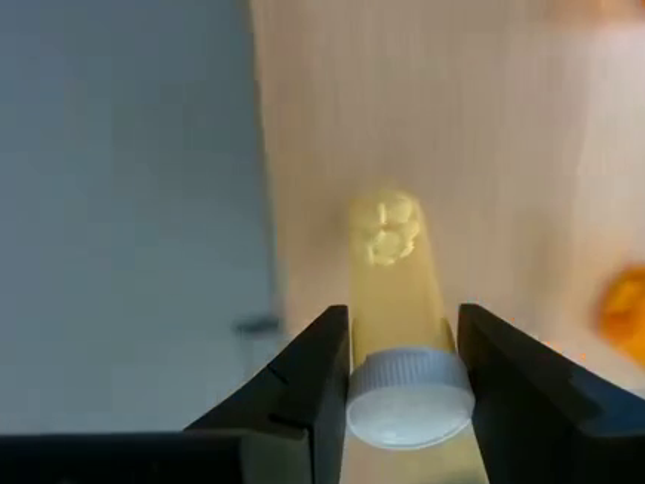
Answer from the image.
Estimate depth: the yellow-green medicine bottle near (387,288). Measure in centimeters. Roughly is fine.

11 cm, roughly.

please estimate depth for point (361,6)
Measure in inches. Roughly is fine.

It's about 5 in away.

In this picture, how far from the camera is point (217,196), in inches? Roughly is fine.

It's roughly 11 in from the lens.

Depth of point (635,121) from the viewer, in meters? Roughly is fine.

0.16 m from the camera.

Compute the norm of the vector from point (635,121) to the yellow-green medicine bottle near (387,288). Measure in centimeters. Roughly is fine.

I'd say 12 cm.

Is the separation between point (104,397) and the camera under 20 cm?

No

